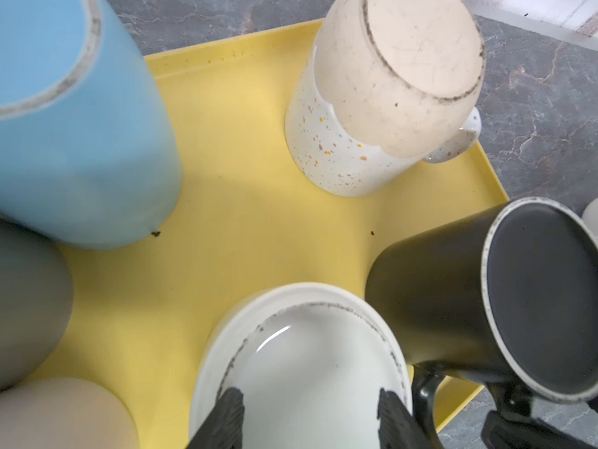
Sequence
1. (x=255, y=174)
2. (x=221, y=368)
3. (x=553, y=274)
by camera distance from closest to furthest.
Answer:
(x=221, y=368)
(x=553, y=274)
(x=255, y=174)

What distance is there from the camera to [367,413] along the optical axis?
0.351ft

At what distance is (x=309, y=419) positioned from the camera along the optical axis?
102mm

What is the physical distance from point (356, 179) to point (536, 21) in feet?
1.200

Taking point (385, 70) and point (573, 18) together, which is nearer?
point (385, 70)

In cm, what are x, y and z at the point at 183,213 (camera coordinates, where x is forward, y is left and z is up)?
(18.4, 6.8, 0.6)

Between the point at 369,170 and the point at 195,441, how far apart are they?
142mm

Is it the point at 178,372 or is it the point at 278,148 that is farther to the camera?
the point at 278,148

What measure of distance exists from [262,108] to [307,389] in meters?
0.170

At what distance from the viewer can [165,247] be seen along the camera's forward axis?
0.583 ft

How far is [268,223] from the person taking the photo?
0.647 feet

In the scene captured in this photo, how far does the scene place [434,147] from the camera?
157 mm

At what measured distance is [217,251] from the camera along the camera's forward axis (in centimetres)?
18.5

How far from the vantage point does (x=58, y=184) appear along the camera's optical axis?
0.320 ft

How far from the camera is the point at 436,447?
0.144 metres

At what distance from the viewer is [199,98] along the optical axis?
0.202m

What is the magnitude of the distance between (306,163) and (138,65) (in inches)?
4.38

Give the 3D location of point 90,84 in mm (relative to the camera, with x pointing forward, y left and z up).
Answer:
(86, 57, 36)

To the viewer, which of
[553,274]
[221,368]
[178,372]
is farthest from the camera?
[178,372]

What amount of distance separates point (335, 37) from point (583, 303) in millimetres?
153

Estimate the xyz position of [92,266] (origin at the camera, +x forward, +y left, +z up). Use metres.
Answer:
(0.166, 0.109, -0.021)

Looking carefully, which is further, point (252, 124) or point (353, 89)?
point (252, 124)

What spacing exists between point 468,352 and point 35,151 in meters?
0.163
